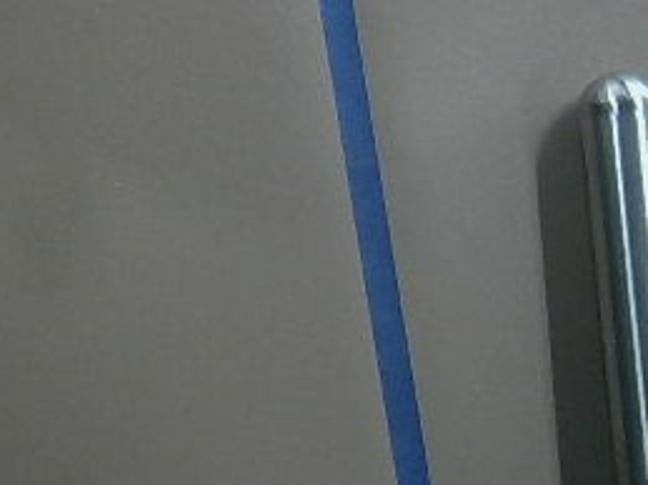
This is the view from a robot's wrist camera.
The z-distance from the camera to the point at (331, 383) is 0.35 m.
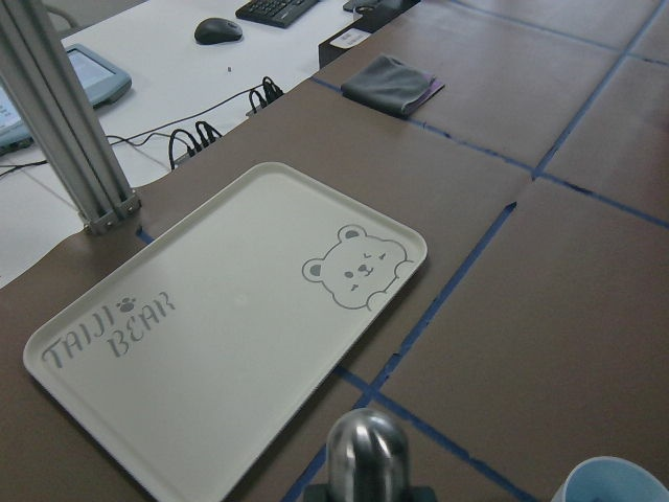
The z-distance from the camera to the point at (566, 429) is 0.43 m.
